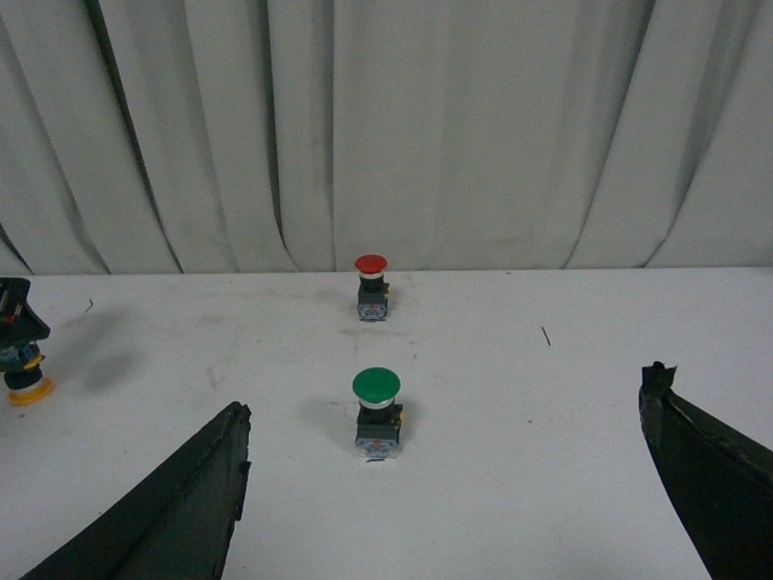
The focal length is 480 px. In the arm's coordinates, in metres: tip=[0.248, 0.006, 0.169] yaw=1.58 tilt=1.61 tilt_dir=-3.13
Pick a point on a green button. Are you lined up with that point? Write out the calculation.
Green button: at (377, 383)
Where the gripper would land if lowered straight down: below the picture
Error right in the picture ≈ -0.021 m
Error up in the picture ≈ 0.230 m
Picture right, in the arm's axes = (cos(yaw), sin(yaw)) = (cos(1.58), sin(1.58)) = (-0.009, 1.000)
Picture up, in the arm's axes = (-sin(yaw), cos(yaw)) = (-1.000, -0.009)
Move = error right * picture right + error up * picture up = -0.021 * (-0.009, 1.000) + 0.230 * (-1.000, -0.009) = (-0.230, -0.023) m
Target = tip + move = (0.248, 0.006) + (-0.230, -0.023) = (0.018, -0.017) m
Length of the move = sqrt((-0.230)^2 + (-0.023)^2) = 0.231 m
Lined up (within 0.02 m)? 0.231 >= 0.02, so no
